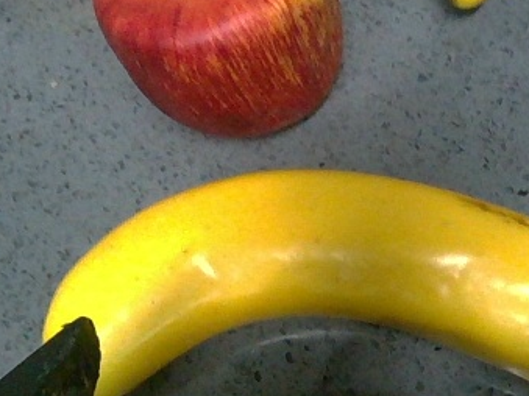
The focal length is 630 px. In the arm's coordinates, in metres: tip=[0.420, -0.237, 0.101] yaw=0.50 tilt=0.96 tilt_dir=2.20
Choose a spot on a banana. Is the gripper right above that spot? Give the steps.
Banana: at (442, 265)
Spot straight below the gripper: (364, 392)
Gap right in the picture: about 0.021 m
Gap up in the picture: about 0.025 m
Picture right, in the arm's axes = (cos(yaw), sin(yaw)) = (cos(0.50), sin(0.50)) = (0.878, 0.479)
Picture up, in the arm's axes = (-sin(yaw), cos(yaw)) = (-0.479, 0.878)
Move = gap right * picture right + gap up * picture up = 0.021 * (0.878, 0.479) + 0.025 * (-0.479, 0.878) = (0.006, 0.032) m
Target = tip + move = (0.420, -0.237) + (0.006, 0.032) = (0.426, -0.205) m
Length of the move = sqrt(0.006^2 + 0.032^2) = 0.033 m
Lined up (within 0.02 m)? 0.033 >= 0.02, so no
